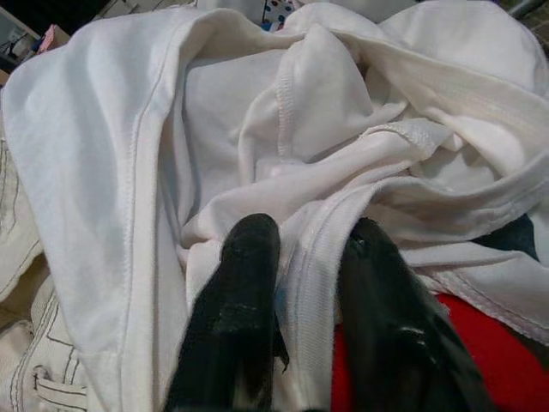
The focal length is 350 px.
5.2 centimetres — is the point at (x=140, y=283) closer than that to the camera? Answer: No.
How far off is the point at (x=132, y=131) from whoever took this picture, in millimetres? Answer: 135 millimetres.
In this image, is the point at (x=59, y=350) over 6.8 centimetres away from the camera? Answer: Yes.
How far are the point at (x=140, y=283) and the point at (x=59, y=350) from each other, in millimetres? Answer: 61 millimetres.
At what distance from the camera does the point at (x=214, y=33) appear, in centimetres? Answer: 16.3 centimetres.
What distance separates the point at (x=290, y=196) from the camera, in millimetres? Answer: 120 millimetres.
